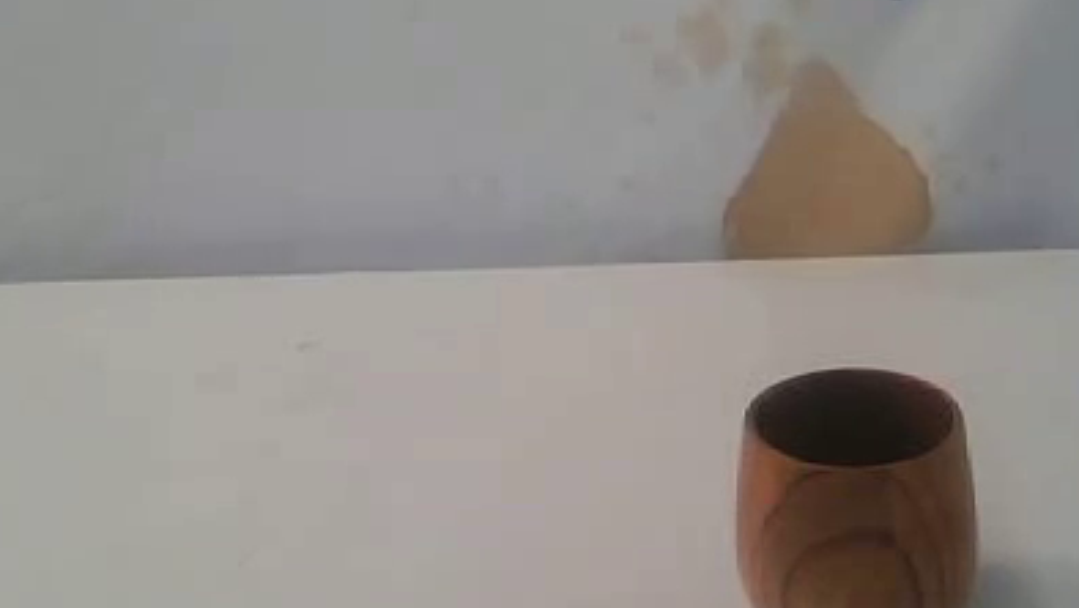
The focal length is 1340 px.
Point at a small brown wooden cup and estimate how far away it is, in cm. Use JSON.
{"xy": [858, 513], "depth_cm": 38.8}
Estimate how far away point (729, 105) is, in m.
0.745
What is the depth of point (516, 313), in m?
0.719
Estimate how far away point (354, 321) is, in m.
0.724
